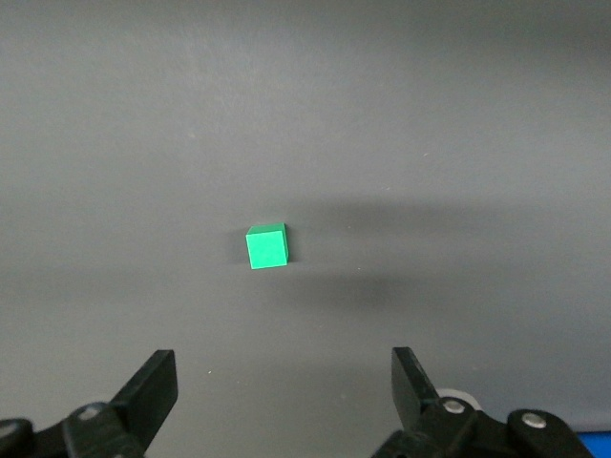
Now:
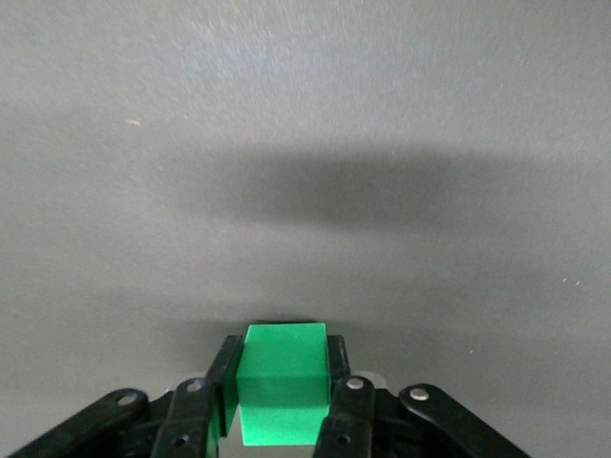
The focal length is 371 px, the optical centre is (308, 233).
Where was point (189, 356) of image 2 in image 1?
[221, 241]
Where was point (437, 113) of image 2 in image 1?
[312, 124]
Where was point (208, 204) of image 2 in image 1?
[226, 169]
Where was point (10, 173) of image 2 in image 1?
[143, 163]
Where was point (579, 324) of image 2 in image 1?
[389, 208]
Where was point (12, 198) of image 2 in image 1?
[144, 174]
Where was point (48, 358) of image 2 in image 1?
[156, 249]
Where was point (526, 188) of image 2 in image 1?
[353, 151]
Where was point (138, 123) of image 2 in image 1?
[196, 138]
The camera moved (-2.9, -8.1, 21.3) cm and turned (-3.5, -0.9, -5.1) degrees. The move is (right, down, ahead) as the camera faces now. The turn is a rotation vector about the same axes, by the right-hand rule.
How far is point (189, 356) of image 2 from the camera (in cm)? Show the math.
Same point in image 1: (221, 241)
Lens distortion: small
Without the rotation = (221, 241) rotated by (3.5, 0.9, 5.1) degrees = (228, 211)
Parallax in y = 211 - 356 = -145 px
Pixels from centre = 211 - 233 = -22 px
Depth = (focal length * move down - pixels from centre * move ahead) / parallax = (371 * (-8.1) - (-22) * 21.3) / (-145) = (-3005.1 - (-468.6)) / (-145) = -2536.5 / (-145) = 17.5 cm
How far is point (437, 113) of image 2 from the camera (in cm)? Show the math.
Same point in image 1: (312, 124)
Lens distortion: small
Without the rotation = (312, 124) rotated by (3.5, 0.9, 5.1) degrees = (329, 100)
Parallax in x = 329 - 437 = -108 px
Pixels from centre = 329 - 308 = 21 px
Depth = (focal length * move right - pixels from centre * move ahead) / parallax = (371 * (-2.9) - 21 * 21.3) / (-108) = (-1075.9 - 447.3) / (-108) = -1523.2 / (-108) = 14.1 cm
